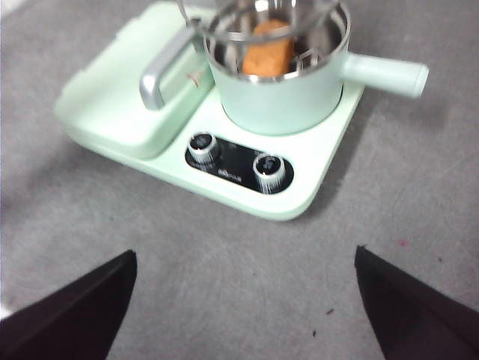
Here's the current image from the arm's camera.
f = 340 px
<question>Does the extended centerline of the gripper come within 4 centimetres of the potato near (269, 49)?
Options: No | Yes</question>
<answer>No</answer>
<question>For the fingers to point straight at the pot near (281, 90), how much horizontal and vertical travel is needed?
Options: right 3 centimetres / down 3 centimetres | right 3 centimetres / up 3 centimetres | left 3 centimetres / down 3 centimetres | left 3 centimetres / up 3 centimetres</question>
<answer>right 3 centimetres / up 3 centimetres</answer>
<question>Quick check: fingertips to the pot near (281, 90), along the approach axis, how far?
Options: 49 centimetres | 34 centimetres | 17 centimetres | 24 centimetres</question>
<answer>24 centimetres</answer>
<question>The potato near (269, 49): how far in front of the fingers, along the direction the hand points?
Options: 41 centimetres | 28 centimetres</question>
<answer>28 centimetres</answer>
